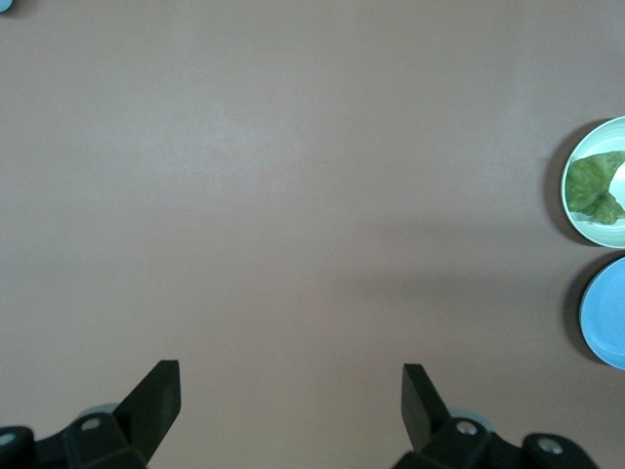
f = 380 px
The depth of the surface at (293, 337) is 0.639 metres.
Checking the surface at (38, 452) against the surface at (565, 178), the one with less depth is the surface at (38, 452).
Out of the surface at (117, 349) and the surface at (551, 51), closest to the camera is the surface at (551, 51).
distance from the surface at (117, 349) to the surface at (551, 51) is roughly 0.846 metres
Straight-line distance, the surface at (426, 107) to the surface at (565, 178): 0.237 metres.
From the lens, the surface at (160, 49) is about 0.575 metres away.
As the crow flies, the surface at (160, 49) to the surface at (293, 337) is 0.503 metres.
